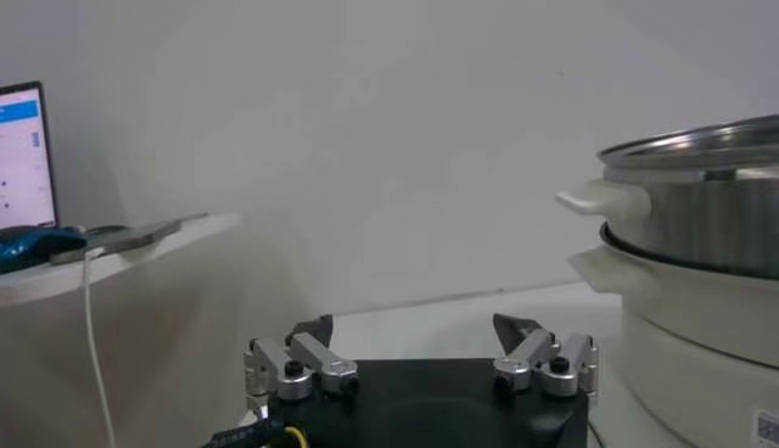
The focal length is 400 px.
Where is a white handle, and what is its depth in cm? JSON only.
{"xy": [617, 201], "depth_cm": 28.2}
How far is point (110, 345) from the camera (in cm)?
80.8
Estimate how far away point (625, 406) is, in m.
0.35
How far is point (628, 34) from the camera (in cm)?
57.0
